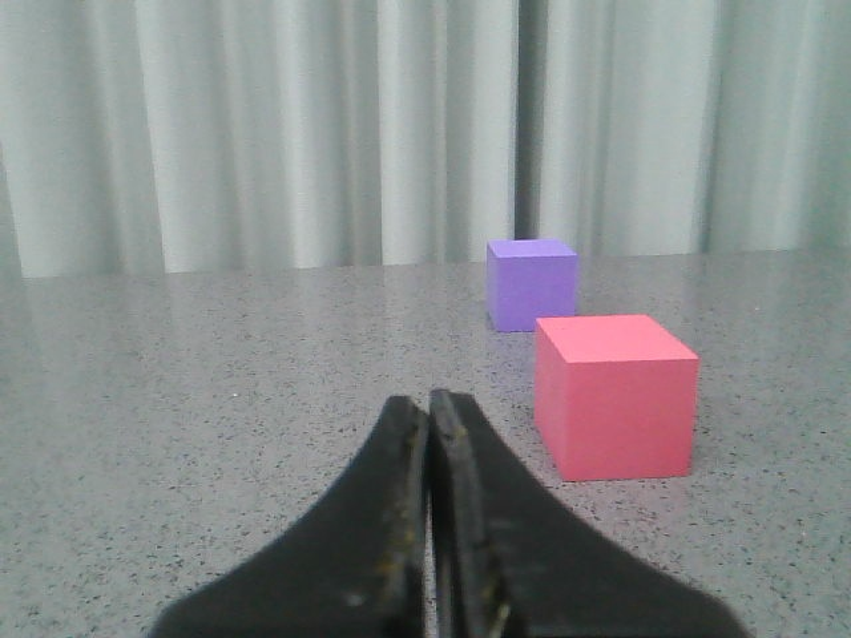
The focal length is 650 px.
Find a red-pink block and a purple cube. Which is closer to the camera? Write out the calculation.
Red-pink block: pixel (616, 378), depth ≈ 29.4 cm
Purple cube: pixel (533, 273), depth ≈ 49.5 cm
Compare the depths: 29.4 < 49.5
Answer: red-pink block
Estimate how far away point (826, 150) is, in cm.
76.4
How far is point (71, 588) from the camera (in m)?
0.248
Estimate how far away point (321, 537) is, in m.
0.068
